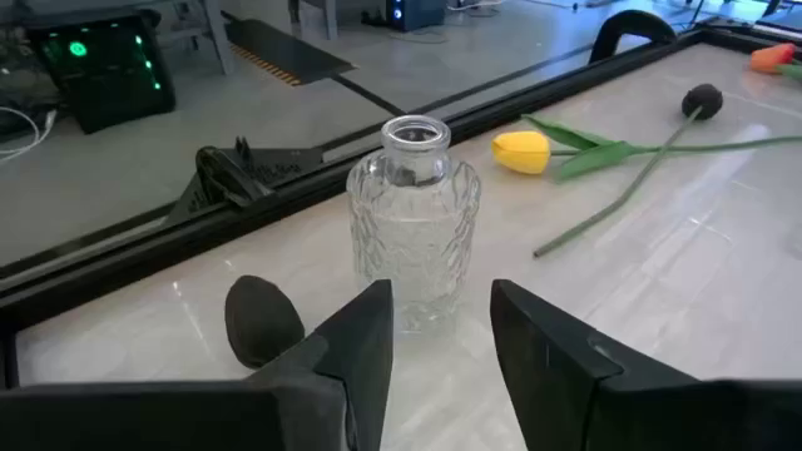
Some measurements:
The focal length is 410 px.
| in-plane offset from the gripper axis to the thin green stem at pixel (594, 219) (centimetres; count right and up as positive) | [+13.0, -4.0] |
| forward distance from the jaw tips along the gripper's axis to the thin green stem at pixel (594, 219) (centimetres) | 18.9 |
